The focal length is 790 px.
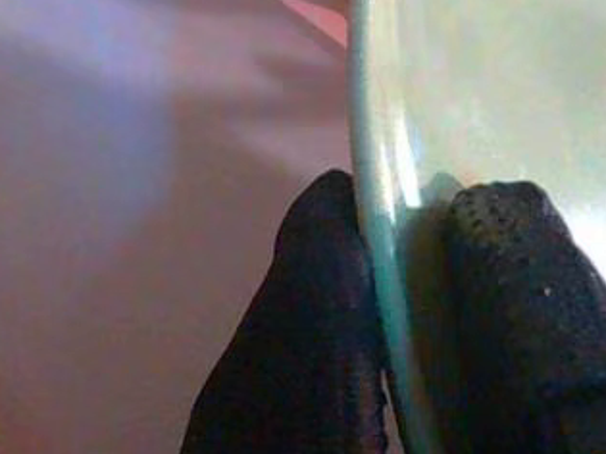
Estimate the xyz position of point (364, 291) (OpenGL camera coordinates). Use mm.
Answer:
(6, -6, -71)

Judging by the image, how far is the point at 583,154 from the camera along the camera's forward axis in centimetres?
15.2

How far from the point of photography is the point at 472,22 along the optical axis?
13.6cm

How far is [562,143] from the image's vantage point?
0.482ft

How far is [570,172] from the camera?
14.3 cm

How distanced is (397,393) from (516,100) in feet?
0.27

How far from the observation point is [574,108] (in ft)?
0.52

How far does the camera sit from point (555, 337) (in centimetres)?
6.4

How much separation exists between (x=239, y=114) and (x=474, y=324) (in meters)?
0.15

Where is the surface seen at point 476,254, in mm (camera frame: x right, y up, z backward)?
(17, -3, -76)

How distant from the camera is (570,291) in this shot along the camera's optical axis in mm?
68

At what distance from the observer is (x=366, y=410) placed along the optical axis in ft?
0.21

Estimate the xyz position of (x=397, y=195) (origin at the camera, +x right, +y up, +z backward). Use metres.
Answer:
(0.010, 0.003, -0.082)

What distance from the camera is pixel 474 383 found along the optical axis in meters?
0.07
